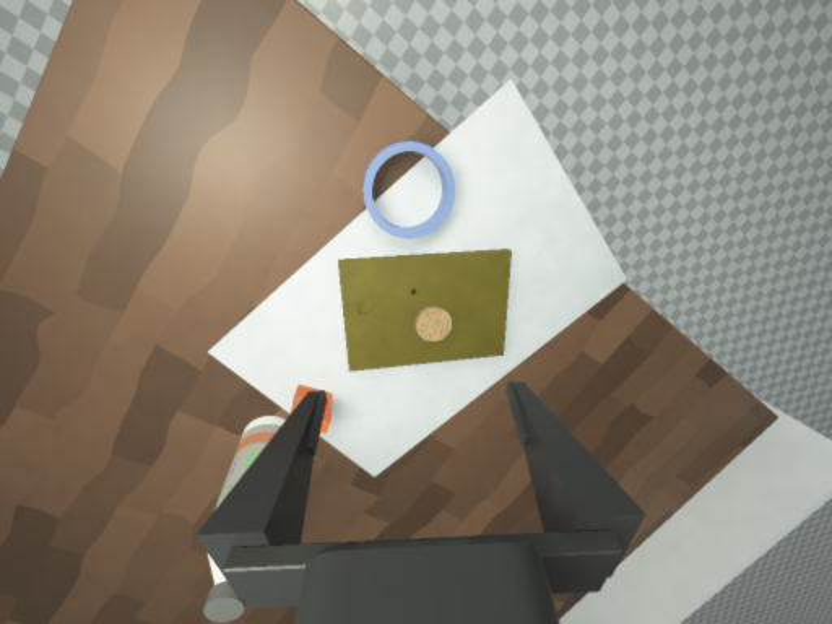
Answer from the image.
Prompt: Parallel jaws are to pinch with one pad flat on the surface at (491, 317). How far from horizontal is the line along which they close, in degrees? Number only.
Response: 90

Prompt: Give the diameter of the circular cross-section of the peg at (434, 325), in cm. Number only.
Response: 4.3

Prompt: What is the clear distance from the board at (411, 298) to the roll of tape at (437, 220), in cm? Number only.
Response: 2.3

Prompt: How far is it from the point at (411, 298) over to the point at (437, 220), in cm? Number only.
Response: 9.3

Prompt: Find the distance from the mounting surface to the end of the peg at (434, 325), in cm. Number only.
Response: 0.8

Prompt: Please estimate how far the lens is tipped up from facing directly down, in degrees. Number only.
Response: 24

